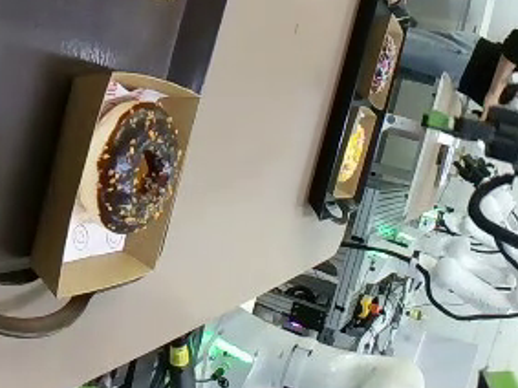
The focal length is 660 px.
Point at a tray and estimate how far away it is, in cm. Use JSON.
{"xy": [11, 19], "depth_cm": 33.3}
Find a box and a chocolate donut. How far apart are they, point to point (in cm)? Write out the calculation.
Box: at (114, 269), depth ~ 46.8 cm
Chocolate donut: at (134, 180), depth ~ 44.0 cm
Gap across the image ~ 6.9 cm
Depth gap = 46.8 - 44.0 = 2.8 cm
Distance = sqrt(gap across the image**2 + depth gap**2) = sqrt(6.9**2 + 2.8**2) = 7.4 cm
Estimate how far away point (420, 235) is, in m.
3.30
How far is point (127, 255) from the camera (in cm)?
49.6
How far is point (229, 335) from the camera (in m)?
1.20
